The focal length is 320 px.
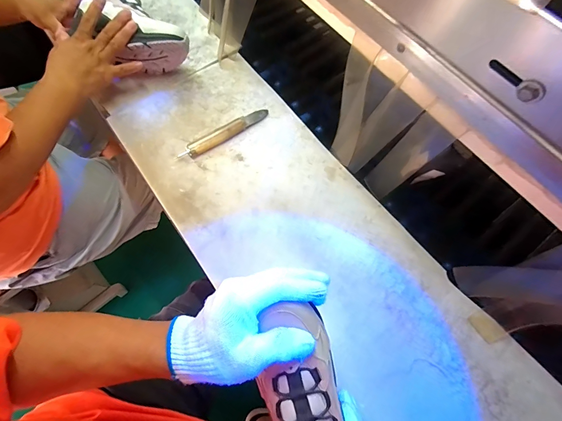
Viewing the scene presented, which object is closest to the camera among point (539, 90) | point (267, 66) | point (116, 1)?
point (539, 90)

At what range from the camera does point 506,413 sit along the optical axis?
45.6 centimetres

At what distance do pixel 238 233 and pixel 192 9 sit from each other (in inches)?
21.38

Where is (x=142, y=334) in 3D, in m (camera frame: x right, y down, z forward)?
(-0.148, 0.132, 0.333)

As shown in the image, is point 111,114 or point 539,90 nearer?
point 539,90

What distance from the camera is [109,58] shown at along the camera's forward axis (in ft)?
1.793

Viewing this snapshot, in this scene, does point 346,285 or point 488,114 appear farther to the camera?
point 346,285

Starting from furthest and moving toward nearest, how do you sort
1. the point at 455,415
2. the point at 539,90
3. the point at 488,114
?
the point at 455,415
the point at 488,114
the point at 539,90

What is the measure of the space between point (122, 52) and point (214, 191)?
302 mm

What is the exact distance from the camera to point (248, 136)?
23.14 inches

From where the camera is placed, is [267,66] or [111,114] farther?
[267,66]

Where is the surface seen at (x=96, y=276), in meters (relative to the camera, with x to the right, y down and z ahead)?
(-0.598, 0.215, 0.999)

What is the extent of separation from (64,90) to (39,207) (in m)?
0.257

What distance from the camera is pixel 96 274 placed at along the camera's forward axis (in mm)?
999

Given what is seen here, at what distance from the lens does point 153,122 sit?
58.5cm

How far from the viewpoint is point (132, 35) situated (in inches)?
21.18

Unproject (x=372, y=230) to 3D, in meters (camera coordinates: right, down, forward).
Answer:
(0.144, 0.032, 0.536)

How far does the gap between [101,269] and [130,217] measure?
42.7cm

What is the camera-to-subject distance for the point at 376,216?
0.549 m

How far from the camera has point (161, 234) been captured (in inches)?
45.18

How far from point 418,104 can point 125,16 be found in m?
0.489

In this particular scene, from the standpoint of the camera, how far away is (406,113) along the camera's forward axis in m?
0.427

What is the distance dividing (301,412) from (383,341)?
8.47 inches
